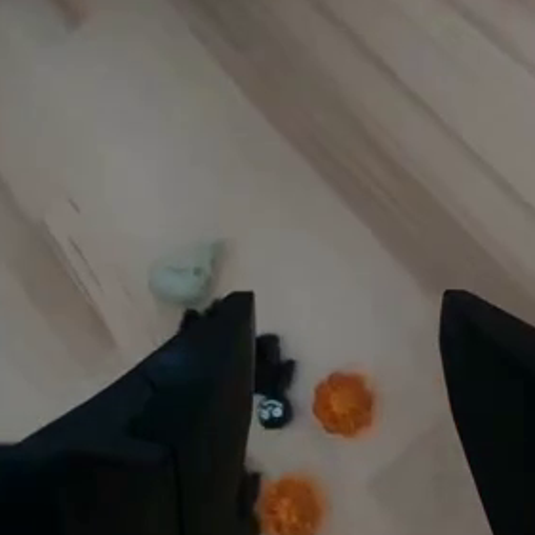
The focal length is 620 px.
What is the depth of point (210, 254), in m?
0.255
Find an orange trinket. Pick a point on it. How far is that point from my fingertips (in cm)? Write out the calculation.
Where the fingertips would meet: at (346, 316), depth ≈ 10.9 cm
Orange trinket: at (341, 406), depth ≈ 22.8 cm
Ahead = object depth − fingertip depth = 22.8 − 10.9 = 11.9 cm
Right of the fingertips ≈ 1.0 cm
Down from the fingertips ≈ 5.4 cm
Distance = √(ahead² + right² + down²) = √(11.9² + 1.0² + 5.4²) = 13.1 cm
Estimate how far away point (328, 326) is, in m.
0.242
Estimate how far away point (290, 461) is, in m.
0.234
